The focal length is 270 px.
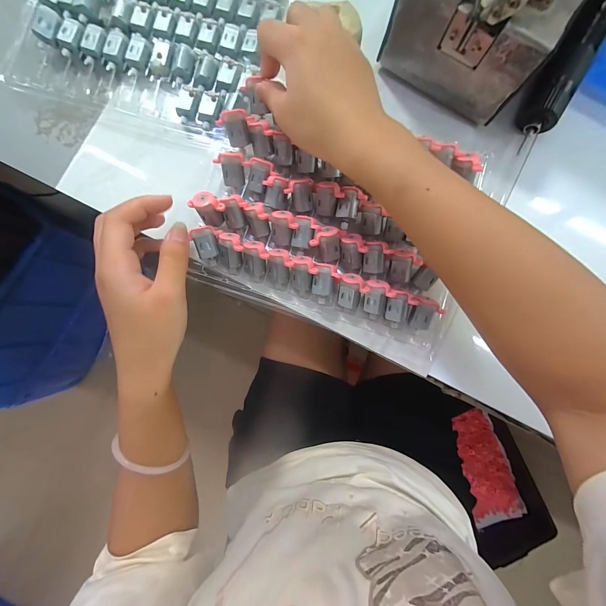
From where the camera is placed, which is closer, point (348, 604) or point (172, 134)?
point (348, 604)

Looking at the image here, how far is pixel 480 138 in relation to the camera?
27.5 centimetres

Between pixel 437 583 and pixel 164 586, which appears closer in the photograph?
pixel 437 583

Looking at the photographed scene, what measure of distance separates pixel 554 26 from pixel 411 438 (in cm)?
53.3

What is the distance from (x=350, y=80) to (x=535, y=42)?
0.142 meters

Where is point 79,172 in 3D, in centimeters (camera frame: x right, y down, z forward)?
(-21.7, -12.7, 26.5)

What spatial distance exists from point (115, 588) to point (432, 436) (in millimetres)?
455

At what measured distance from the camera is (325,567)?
21.8 centimetres

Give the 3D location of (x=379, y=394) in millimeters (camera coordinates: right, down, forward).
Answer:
(148, 177, 532)

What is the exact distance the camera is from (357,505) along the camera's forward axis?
0.289 m

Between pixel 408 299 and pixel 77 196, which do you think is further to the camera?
pixel 77 196

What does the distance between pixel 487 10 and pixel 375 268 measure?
199 mm

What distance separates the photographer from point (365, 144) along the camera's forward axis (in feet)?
0.572

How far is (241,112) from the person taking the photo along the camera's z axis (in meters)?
0.233

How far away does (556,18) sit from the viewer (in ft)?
0.646

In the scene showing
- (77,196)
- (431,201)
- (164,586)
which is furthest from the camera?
(77,196)

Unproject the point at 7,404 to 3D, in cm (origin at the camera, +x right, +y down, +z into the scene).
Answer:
(-81.2, 27.9, 75.0)

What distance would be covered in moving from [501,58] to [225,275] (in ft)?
0.936

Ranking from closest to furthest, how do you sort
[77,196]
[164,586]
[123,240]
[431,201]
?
[431,201]
[123,240]
[164,586]
[77,196]

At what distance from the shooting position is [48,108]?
0.271 m

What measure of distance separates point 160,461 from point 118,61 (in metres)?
0.377

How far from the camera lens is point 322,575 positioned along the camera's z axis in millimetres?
211

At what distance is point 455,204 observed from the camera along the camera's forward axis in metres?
0.162
